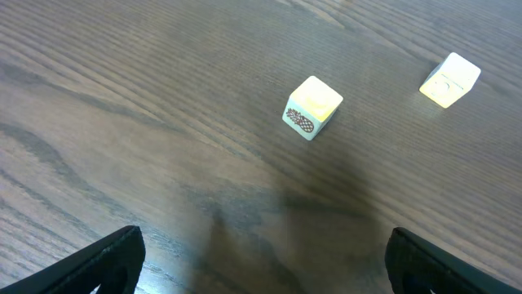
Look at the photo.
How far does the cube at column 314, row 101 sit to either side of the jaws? Right 1.4 inches
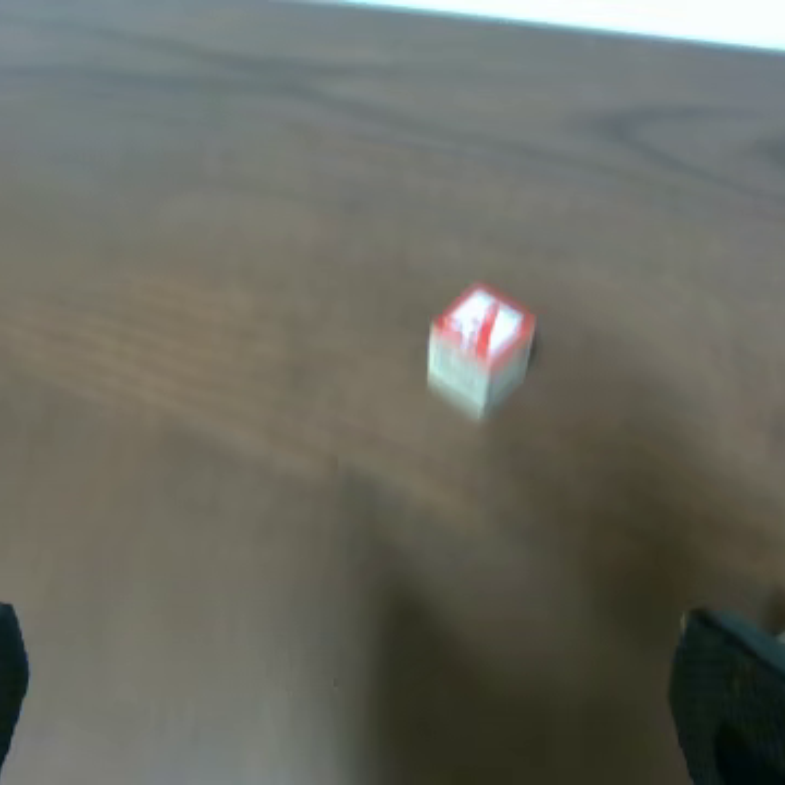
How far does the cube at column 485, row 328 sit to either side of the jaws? Right 2.1 inches
